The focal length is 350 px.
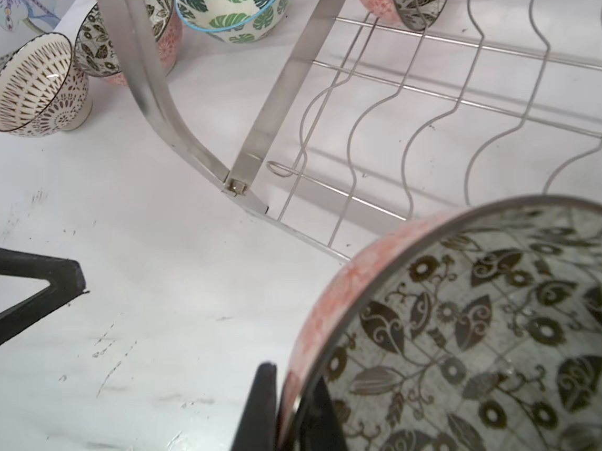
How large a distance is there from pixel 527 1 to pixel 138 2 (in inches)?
11.08

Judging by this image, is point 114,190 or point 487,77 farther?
point 114,190

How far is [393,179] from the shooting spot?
25.6cm

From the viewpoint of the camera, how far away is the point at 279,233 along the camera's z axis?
0.279 metres

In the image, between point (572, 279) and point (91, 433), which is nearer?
point (572, 279)

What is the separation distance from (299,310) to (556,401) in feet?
0.513

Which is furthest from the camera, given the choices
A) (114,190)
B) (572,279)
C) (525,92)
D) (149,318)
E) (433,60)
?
(114,190)

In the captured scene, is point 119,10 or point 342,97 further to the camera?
point 342,97

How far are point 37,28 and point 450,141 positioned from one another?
59.5 cm

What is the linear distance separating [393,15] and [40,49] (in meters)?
0.377

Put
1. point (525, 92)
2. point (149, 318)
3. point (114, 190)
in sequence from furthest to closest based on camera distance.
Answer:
point (114, 190)
point (149, 318)
point (525, 92)

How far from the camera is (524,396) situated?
13.2 cm

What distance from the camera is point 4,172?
0.398 meters

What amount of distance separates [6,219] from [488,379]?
0.462m

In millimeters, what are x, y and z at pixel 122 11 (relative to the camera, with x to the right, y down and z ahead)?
(-72, -80, 130)

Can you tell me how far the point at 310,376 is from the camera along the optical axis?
7.9 cm

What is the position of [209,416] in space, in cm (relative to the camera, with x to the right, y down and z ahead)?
(-6.5, 12.3, 26.0)

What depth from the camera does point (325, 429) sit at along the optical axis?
7.5 centimetres

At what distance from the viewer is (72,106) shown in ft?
1.105

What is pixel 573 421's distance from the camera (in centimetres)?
12.9

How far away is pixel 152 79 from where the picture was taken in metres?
0.150

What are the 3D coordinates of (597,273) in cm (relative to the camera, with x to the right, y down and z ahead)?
(8.9, 1.3, 11.3)

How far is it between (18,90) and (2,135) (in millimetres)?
89
